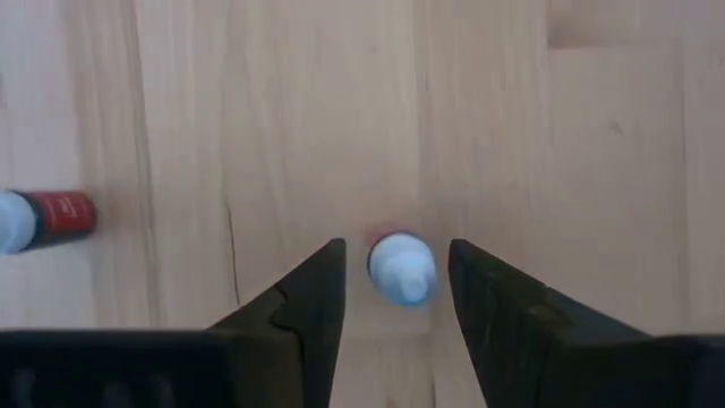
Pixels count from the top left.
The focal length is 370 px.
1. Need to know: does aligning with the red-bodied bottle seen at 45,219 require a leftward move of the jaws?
yes
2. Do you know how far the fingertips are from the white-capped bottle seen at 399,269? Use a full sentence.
The white-capped bottle seen at 399,269 sits 0.3 inches from the gripper's fingertips.
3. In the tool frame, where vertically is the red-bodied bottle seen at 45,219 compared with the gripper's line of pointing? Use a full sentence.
Relative to where the jaws point in the wrist view, the red-bodied bottle seen at 45,219 is 0.6 inches up.
